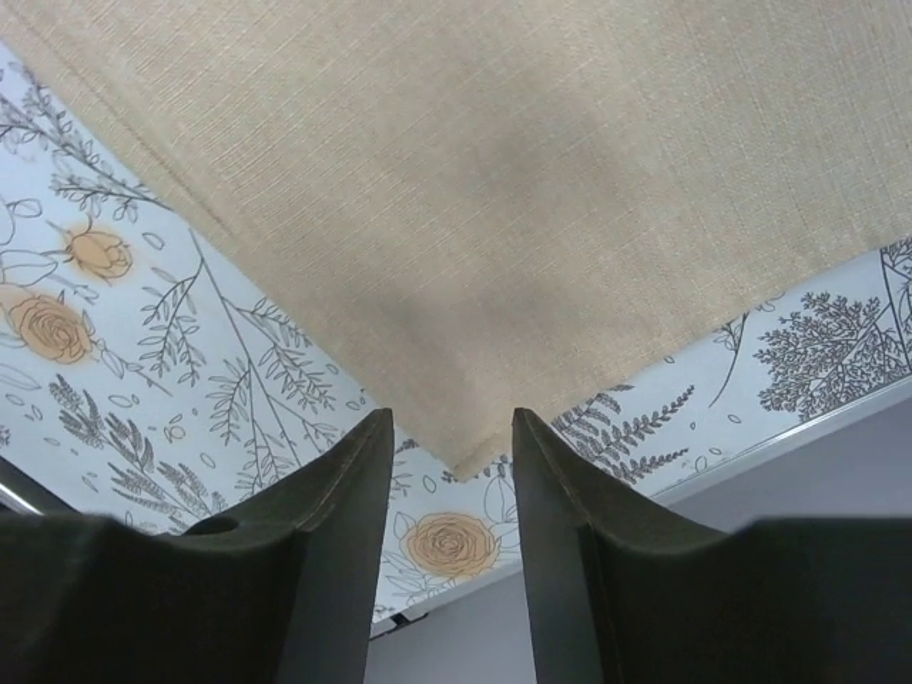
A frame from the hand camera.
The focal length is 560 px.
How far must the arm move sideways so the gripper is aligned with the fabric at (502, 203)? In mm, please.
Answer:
It's 15 mm to the right.
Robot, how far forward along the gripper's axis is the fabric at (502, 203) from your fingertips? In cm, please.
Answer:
About 6.2 cm, forward only.
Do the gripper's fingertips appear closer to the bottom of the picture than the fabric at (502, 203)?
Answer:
Yes.
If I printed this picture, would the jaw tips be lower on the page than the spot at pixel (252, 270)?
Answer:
Yes.
